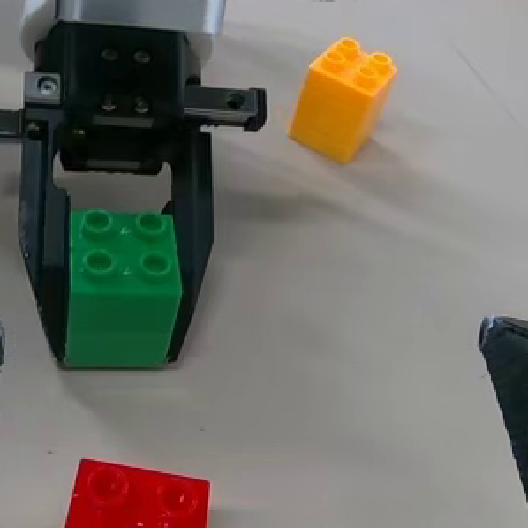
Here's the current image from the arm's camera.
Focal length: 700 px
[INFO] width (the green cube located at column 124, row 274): 3.1 centimetres.
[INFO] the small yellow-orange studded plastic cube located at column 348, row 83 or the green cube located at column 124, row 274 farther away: The small yellow-orange studded plastic cube.
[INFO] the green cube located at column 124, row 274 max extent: 4.6 centimetres.
